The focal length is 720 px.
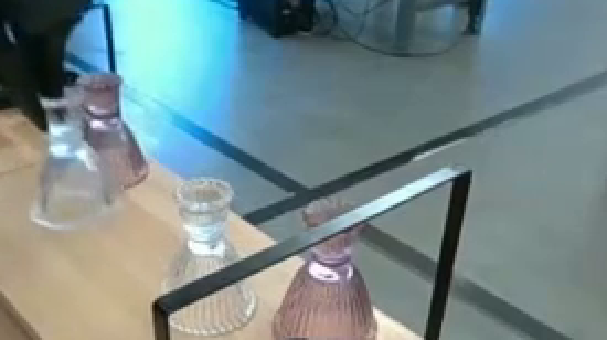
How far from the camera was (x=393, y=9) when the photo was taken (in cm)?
410.5

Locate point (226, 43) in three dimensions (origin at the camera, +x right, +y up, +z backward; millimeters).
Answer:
(-421, 672, -3960)

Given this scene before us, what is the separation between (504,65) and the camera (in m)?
3.809

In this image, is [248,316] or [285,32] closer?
[248,316]

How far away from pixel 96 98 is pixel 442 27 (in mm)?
3842

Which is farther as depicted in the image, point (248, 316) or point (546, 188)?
point (546, 188)

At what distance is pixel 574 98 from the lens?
3.441m

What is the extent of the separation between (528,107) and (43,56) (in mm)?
3083

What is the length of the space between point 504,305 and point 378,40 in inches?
87.73

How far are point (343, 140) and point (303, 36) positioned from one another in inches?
50.20

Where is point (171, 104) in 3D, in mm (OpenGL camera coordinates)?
(-595, 285, -3244)

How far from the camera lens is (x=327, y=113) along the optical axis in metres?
3.204

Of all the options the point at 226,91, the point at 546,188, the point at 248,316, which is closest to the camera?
the point at 248,316

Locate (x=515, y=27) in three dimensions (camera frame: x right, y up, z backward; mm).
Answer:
(1202, 798, -4312)

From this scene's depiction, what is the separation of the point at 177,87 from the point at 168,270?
117.86 inches

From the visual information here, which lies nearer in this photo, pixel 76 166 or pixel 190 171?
pixel 76 166

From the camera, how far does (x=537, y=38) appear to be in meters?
4.167

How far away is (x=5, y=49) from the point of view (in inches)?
18.31

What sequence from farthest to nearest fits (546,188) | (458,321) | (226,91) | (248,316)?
(226,91) → (546,188) → (458,321) → (248,316)

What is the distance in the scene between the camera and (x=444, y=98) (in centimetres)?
339.0

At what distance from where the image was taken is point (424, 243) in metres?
2.260

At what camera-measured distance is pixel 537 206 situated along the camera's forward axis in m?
2.569

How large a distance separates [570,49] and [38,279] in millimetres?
3941
